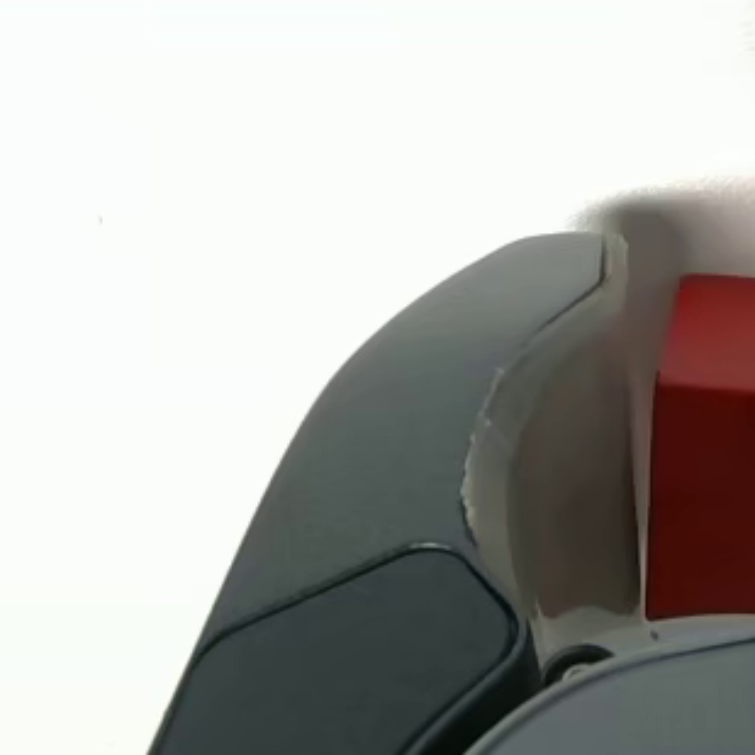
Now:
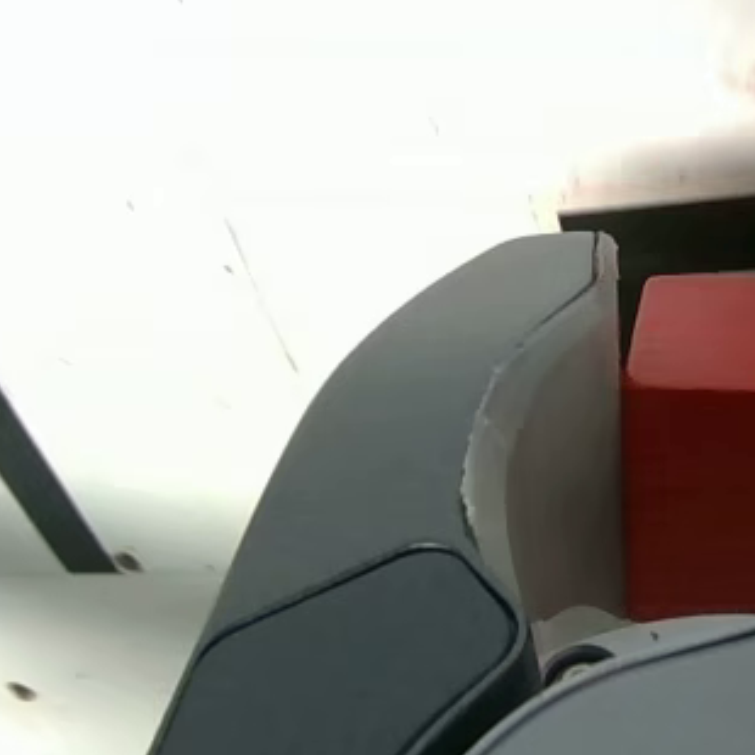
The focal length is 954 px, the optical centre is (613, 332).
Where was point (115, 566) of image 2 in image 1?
out of view
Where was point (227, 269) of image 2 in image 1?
out of view
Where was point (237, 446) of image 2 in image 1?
out of view
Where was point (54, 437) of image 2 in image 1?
out of view
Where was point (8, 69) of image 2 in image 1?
out of view
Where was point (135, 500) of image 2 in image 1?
out of view
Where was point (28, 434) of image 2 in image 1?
out of view
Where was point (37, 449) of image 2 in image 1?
out of view
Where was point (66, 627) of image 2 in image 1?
out of view
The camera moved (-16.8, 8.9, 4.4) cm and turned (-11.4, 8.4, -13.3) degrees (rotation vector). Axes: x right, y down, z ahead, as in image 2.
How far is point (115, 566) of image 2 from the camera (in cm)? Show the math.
In image 1: out of view, so can't triangulate
Estimated depth ≈ 29.9 cm
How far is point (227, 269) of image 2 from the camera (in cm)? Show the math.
In image 1: out of view, so can't triangulate
Estimated depth ≈ 22.8 cm
